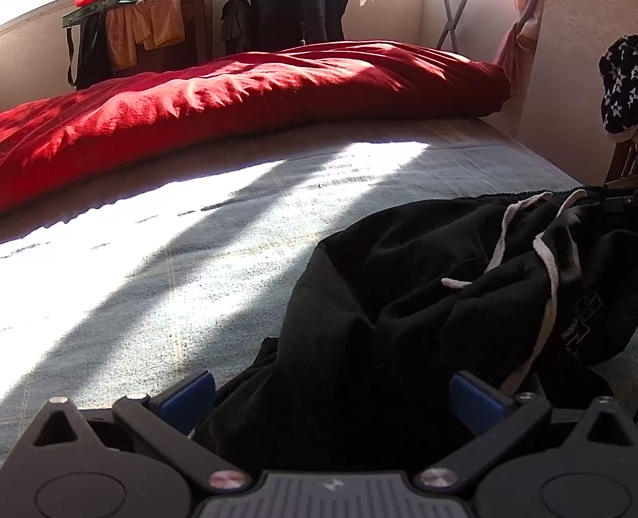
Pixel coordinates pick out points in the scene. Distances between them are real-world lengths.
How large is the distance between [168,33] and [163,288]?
149.9 cm

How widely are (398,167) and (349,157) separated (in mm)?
80

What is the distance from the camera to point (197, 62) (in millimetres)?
1494

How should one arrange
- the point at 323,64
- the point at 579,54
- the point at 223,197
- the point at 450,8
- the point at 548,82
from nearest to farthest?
the point at 223,197, the point at 323,64, the point at 579,54, the point at 548,82, the point at 450,8

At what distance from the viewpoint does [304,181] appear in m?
0.49

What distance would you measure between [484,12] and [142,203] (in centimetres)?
226.0

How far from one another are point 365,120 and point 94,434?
29.00 inches

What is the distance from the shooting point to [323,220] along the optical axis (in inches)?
16.54

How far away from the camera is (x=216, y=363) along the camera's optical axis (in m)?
0.27

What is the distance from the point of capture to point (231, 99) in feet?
1.90

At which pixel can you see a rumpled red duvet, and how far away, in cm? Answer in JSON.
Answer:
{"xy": [221, 102], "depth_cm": 57.2}

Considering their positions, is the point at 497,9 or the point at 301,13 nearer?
the point at 301,13

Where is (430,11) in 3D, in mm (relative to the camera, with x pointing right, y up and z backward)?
(787, 1837, -2108)

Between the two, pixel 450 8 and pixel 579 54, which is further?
pixel 450 8

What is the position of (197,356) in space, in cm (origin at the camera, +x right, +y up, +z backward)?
(-9.8, -7.7, -27.1)

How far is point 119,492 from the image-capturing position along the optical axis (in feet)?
0.16

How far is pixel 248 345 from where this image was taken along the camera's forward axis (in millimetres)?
280

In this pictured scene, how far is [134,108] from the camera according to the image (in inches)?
21.34
